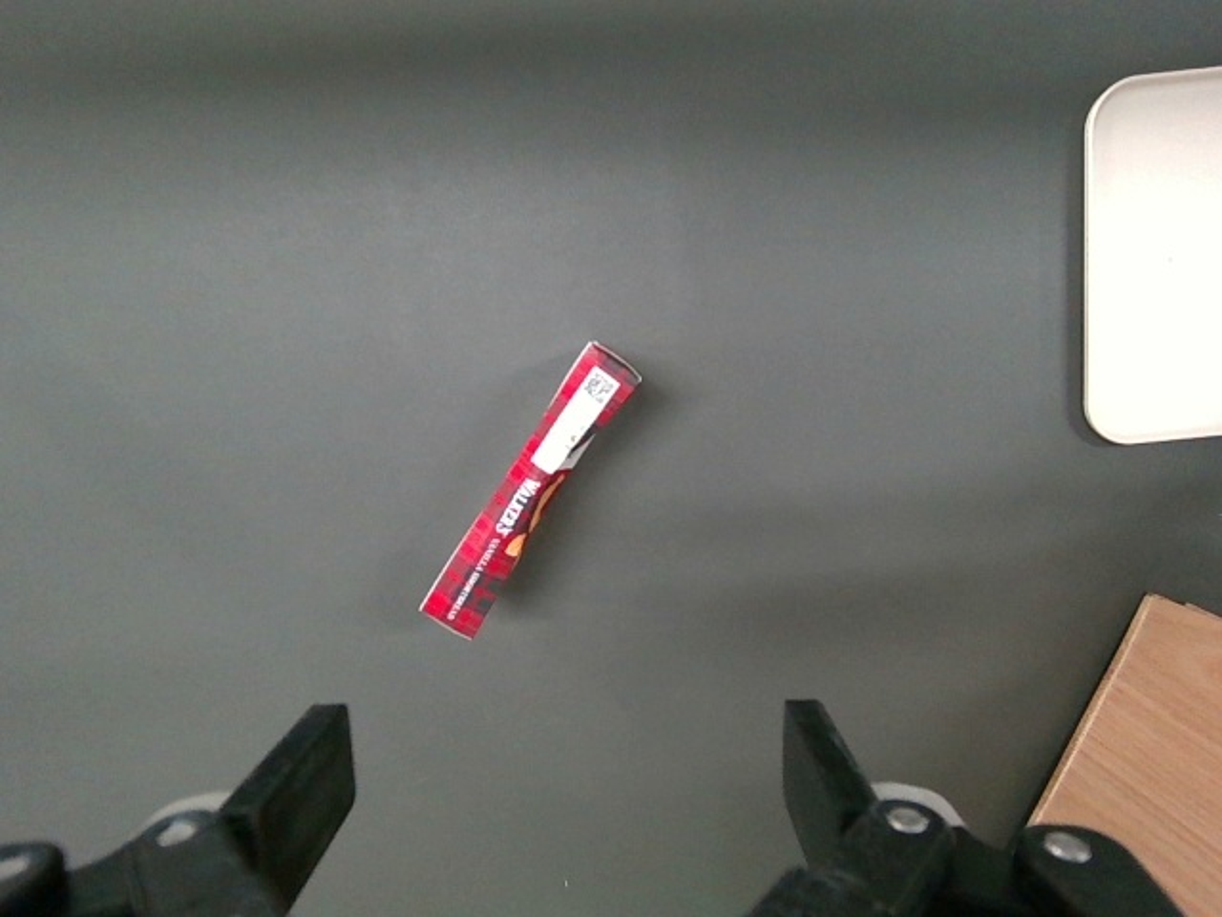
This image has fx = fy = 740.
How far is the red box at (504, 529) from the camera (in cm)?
50.0
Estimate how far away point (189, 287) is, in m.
0.540
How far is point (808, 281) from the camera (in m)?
0.541
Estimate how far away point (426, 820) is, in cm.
61.2
